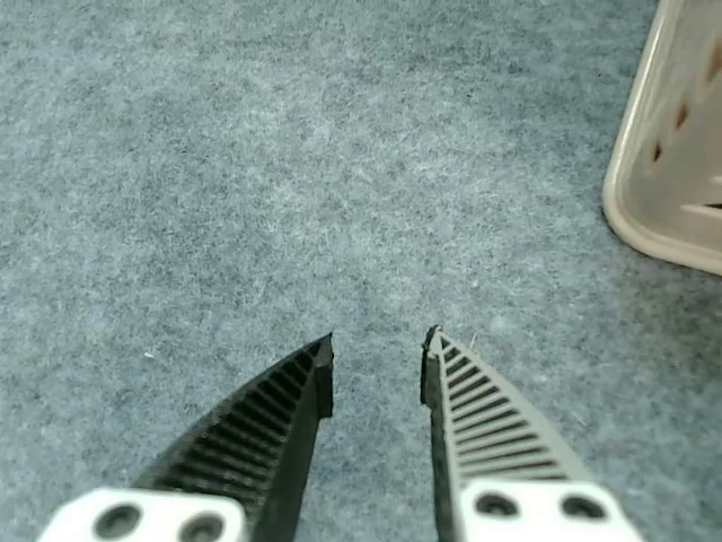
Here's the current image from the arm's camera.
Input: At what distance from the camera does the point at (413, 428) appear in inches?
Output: I'd say 5.5 inches.
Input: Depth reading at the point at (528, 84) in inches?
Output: Roughly 6.4 inches.
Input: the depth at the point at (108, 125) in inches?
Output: About 7.5 inches from the camera.
